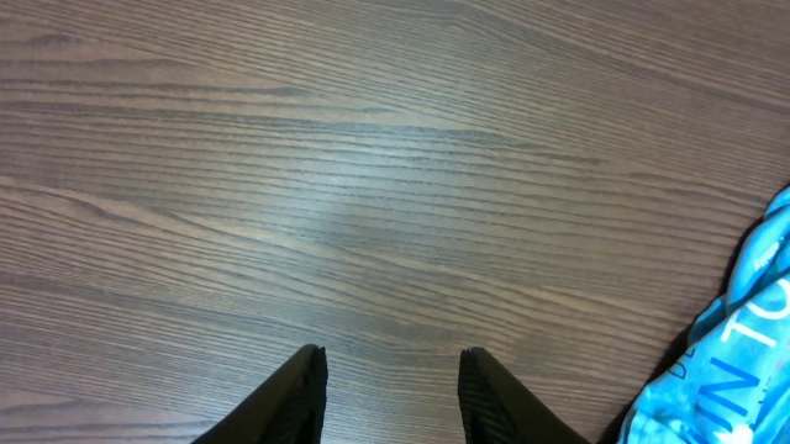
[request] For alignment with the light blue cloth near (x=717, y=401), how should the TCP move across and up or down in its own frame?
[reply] Right by 25.9 centimetres, then down by 19.1 centimetres.
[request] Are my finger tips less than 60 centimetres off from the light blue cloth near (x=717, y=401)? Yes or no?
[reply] Yes.
